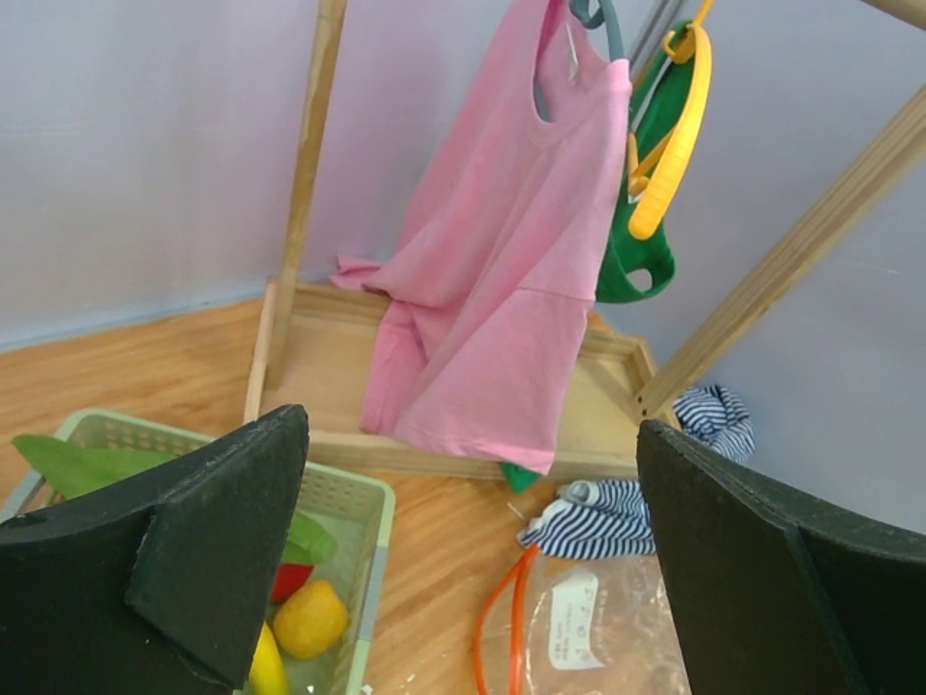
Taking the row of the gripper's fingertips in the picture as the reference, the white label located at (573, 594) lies below it.
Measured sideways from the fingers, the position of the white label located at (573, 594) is 9.3 centimetres right.
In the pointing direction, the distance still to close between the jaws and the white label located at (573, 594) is 8.5 centimetres.
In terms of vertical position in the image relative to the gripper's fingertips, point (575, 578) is further down.
